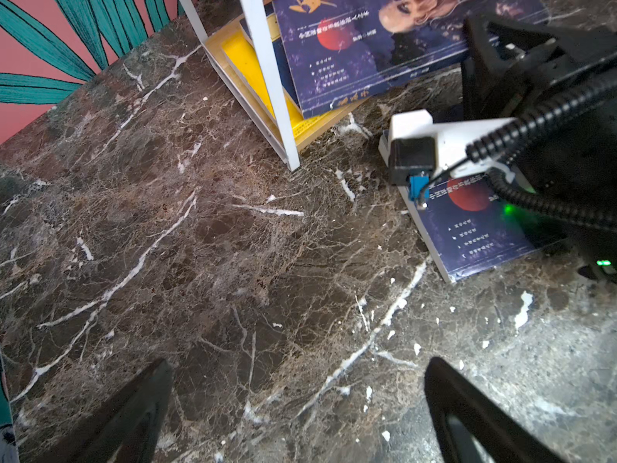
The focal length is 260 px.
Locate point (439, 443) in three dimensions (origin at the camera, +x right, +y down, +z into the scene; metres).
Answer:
(0.044, 0.067, 0.092)

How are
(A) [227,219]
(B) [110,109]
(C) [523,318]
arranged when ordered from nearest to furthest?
(C) [523,318]
(A) [227,219]
(B) [110,109]

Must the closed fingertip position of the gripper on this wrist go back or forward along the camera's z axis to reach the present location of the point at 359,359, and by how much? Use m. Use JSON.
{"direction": "forward", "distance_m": 0.140}

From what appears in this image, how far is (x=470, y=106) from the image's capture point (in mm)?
225

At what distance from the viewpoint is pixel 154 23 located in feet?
1.302

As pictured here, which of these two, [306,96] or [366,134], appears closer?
[306,96]

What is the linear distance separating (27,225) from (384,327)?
458 millimetres

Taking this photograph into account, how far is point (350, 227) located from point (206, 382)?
0.656 ft

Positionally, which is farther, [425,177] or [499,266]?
[499,266]

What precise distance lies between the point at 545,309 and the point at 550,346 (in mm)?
27

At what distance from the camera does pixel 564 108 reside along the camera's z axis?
131 mm

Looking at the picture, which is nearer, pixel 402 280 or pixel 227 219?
pixel 402 280

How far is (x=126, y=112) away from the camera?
14.02 inches

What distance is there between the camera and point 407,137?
0.651 ft

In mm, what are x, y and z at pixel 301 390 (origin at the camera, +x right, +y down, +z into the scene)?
(-7, 133, 235)

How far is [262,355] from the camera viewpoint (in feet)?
0.811

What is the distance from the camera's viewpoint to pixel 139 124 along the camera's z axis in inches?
13.65

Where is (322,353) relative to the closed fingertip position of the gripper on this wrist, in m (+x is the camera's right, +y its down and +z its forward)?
(0.017, 0.056, 0.145)

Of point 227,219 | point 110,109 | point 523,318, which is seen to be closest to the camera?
point 523,318

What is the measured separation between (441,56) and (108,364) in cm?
42.4

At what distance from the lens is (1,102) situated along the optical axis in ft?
1.146

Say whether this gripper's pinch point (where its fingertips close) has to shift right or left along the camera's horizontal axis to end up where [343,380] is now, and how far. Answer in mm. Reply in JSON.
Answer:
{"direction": "right", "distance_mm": 34}

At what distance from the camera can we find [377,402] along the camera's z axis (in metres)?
0.226

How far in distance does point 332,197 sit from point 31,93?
476mm

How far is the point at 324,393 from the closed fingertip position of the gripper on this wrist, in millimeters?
161

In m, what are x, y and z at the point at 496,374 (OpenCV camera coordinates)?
(0.152, 0.108, 0.221)

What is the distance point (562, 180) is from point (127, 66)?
532 mm
